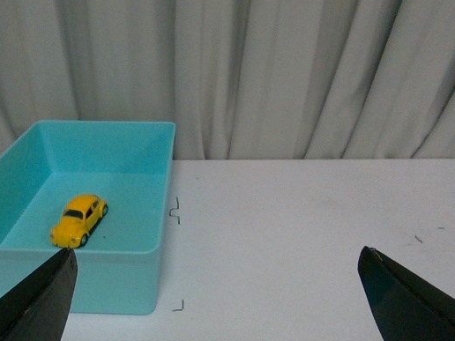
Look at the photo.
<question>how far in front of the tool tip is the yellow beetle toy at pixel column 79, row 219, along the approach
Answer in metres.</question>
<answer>0.284 metres.</answer>
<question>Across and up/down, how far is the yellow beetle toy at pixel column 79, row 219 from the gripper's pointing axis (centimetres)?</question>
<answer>Left 13.7 centimetres, down 20.3 centimetres.</answer>
